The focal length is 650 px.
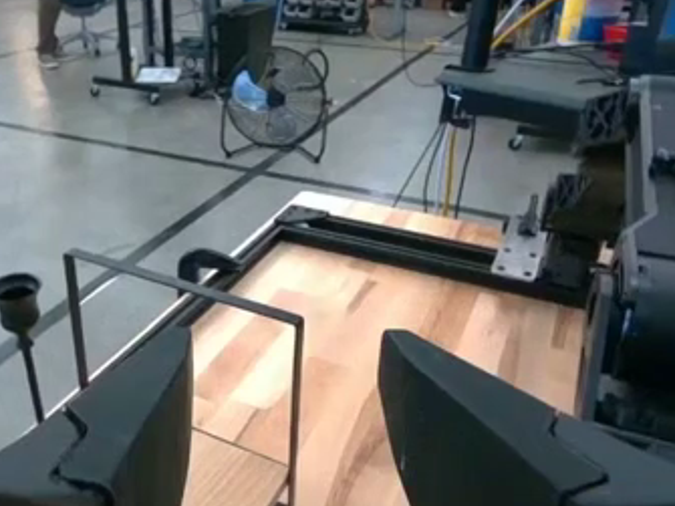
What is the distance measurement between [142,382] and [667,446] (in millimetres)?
240

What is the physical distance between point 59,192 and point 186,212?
0.58 m

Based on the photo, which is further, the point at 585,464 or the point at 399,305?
the point at 399,305

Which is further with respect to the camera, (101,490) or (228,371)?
(228,371)

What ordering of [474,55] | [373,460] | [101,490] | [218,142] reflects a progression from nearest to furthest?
[101,490]
[373,460]
[474,55]
[218,142]

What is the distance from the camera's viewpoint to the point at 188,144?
9.783 feet

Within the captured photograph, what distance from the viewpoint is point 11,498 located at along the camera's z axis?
38 millimetres

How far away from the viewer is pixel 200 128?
10.351ft

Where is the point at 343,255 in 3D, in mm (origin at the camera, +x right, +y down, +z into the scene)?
(4, 2, 849)

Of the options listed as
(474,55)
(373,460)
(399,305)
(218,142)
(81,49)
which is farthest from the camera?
(81,49)

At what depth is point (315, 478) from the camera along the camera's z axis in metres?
0.52

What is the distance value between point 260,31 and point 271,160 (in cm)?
79.4

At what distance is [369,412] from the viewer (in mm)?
590

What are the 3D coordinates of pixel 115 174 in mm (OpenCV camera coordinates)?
(-946, -335, 2668)

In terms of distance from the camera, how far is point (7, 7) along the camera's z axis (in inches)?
191.14

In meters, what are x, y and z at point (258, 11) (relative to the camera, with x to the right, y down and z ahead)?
(-0.397, -1.200, 3.196)

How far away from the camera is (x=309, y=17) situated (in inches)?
191.70

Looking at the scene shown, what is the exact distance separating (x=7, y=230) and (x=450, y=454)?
8.019ft

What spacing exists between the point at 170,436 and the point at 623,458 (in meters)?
0.05

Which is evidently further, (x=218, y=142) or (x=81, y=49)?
(x=81, y=49)

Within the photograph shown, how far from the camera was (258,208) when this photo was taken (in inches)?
97.80

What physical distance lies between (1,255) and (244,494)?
1945mm

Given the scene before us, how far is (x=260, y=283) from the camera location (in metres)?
0.78
